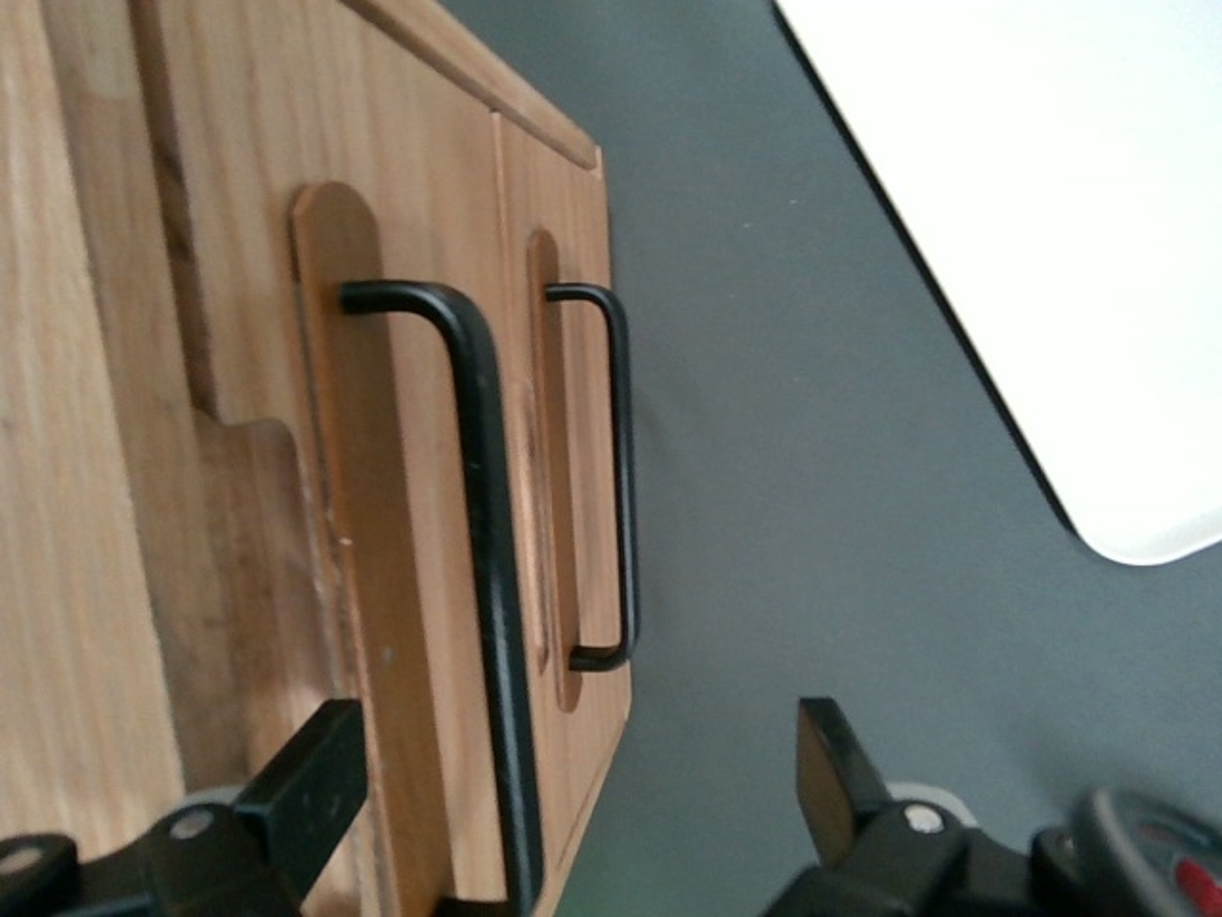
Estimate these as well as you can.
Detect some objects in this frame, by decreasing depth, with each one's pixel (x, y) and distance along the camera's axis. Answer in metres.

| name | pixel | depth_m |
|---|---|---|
| white board | [1054, 167] | 0.357 |
| wooden cabinet | [178, 593] | 0.123 |

